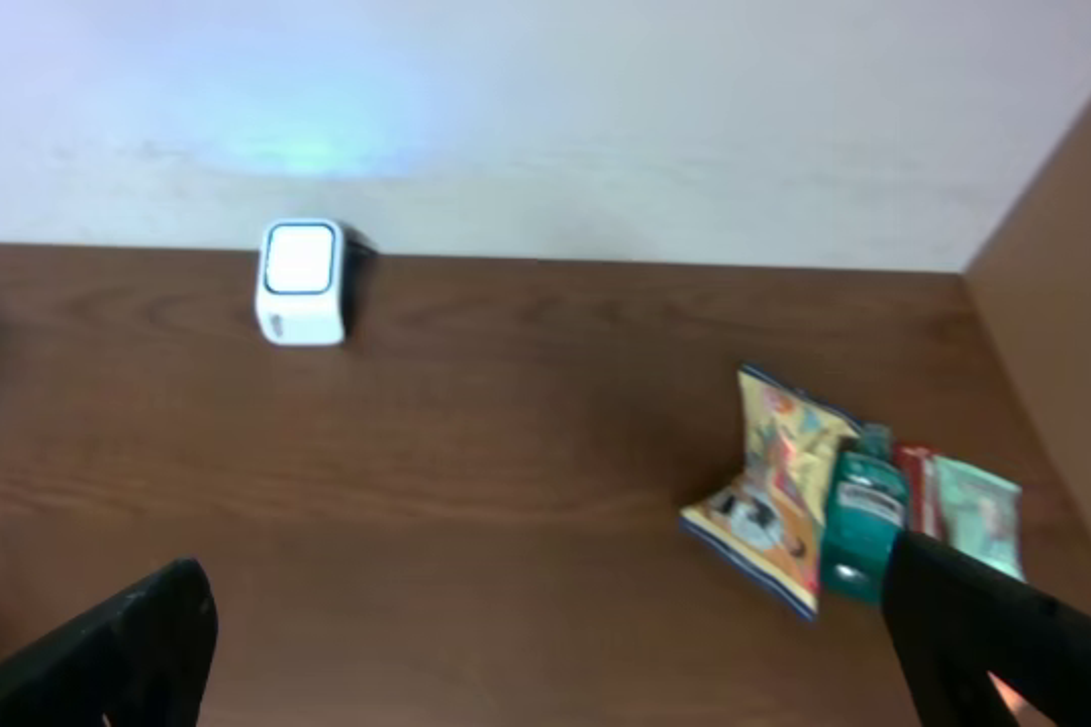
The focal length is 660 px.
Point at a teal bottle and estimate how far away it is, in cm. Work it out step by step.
Position in the image: (861, 528)
Edge pixels: (826, 509), (908, 519)
Size in pixels = sqrt((908 - 826)**2 + (519 - 509)**2) = 83 px
Actual size ~ 7.3 cm
Depth = focal length * actual size / size in pixels = 660 * 7.3 / 83 = 58.0 cm
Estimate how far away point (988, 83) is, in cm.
62.8
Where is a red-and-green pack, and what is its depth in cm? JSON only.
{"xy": [960, 503], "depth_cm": 62.6}
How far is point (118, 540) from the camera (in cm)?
60.7
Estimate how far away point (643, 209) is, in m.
0.761
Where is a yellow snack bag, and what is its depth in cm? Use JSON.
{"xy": [778, 485], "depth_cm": 58.2}
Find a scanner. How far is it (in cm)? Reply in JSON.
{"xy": [302, 283], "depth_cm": 70.3}
